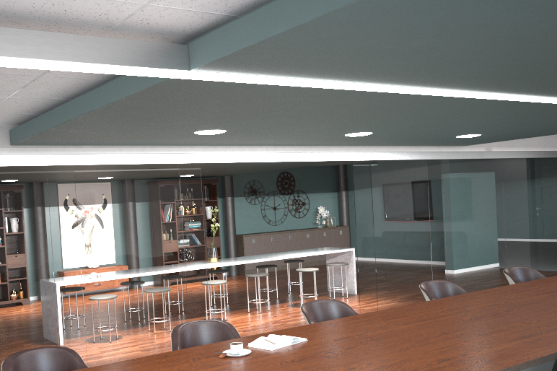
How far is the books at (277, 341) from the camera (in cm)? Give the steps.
Endpoints: (249, 342), (303, 342)
Actual size ≈ 28.9 cm
Size in pixels = 303 - 249 = 54 px
Focal length ≈ 640 px
Distance = focal length · actual size / size in pixels = 640 · 28.9 / 54 = 342.5 cm
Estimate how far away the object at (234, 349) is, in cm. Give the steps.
Endpoints: (221, 353), (251, 352)
Actual size ≈ 14.9 cm
Size in pixels = √((251 - 221)² + (353 - 352)²) = 30 px
Distance = focal length · actual size / size in pixels = 640 · 14.9 / 30 = 317.9 cm
